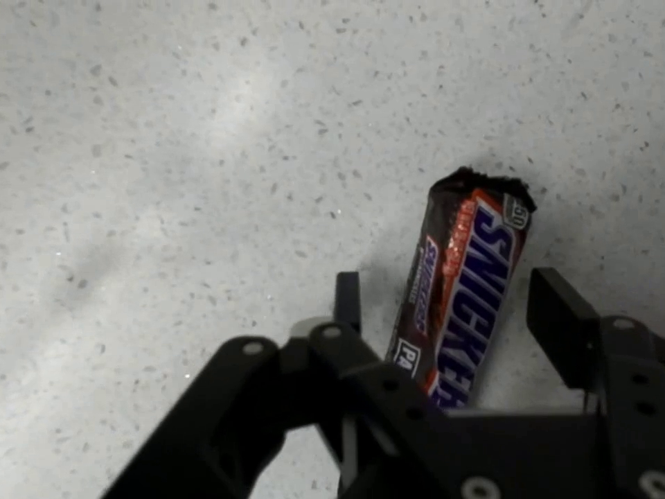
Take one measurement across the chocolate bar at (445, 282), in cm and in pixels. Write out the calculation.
True size ~ 3.0 cm
Endpoints: (409, 271), (503, 301)
Size in pixels = sqrt((503 - 409)**2 + (301 - 271)**2) = 99 px
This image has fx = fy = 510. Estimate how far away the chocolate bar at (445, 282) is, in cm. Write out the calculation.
Distance from the camera = focal length * true size / size in pixels = 510 * 3.0 / 99 = 15.5 cm
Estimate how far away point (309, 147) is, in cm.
17.9
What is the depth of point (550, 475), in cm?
8.2
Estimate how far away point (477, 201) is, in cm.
15.5
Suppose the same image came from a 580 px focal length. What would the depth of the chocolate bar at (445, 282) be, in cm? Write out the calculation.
Distance from the camera = focal length * true size / size in pixels = 580 * 3.0 / 99 = 17.6 cm
